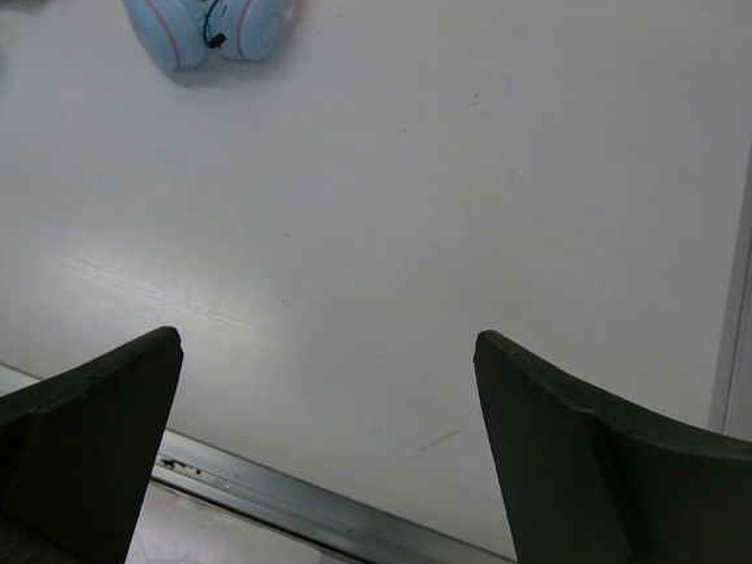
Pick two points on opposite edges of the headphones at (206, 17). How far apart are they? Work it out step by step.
Physical span ≈ 14.1 cm
Endpoints: (130, 17), (284, 17)
Apparent span = 284 - 130 = 154 px
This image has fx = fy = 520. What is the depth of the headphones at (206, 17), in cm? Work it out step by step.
Distance from the camera = focal length * physical span / apparent span = 520 * 14.1 / 154 = 47.6 cm
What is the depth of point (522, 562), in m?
0.11
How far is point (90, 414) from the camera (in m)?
0.10
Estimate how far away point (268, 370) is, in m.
0.45
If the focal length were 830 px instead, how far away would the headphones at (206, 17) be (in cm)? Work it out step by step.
Distance from the camera = focal length * physical span / apparent span = 830 * 14.1 / 154 = 76.0 cm
